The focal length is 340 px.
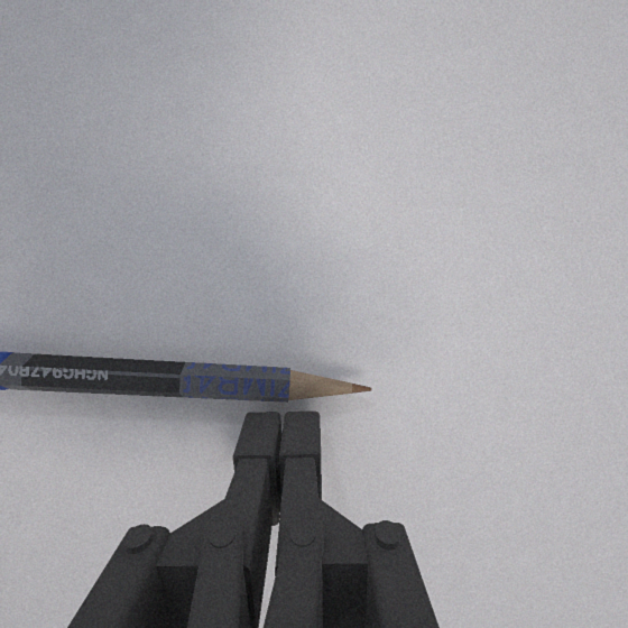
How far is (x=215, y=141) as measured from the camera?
0.100m

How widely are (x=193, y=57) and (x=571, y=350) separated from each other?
0.150 meters

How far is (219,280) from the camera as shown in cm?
10.3

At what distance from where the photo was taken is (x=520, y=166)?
0.356ft

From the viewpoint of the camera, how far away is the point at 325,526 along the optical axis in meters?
0.065

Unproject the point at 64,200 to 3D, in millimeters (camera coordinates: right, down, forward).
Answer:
(-72, -33, 98)

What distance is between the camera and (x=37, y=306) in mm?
99

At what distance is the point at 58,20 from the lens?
0.095 m

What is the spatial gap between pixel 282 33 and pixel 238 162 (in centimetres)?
4.0

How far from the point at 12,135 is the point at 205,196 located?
0.055 meters

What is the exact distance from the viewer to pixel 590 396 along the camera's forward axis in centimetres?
11.5

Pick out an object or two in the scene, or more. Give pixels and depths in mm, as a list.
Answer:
- pencil (164,378): 93 mm

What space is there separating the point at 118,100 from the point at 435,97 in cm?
9.4

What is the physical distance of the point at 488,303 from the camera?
4.34 inches

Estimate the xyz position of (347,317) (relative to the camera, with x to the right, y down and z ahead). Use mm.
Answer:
(10, 1, 107)
